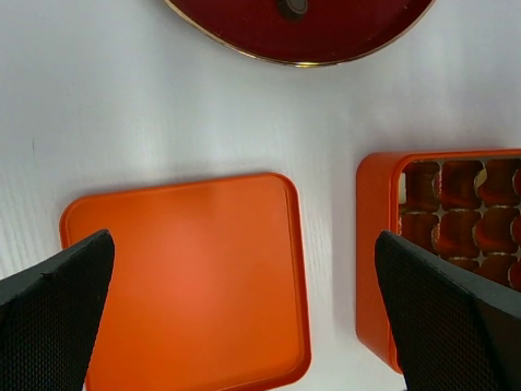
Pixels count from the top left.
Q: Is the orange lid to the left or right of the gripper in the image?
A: left
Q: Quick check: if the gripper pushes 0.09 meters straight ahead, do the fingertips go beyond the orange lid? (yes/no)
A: yes
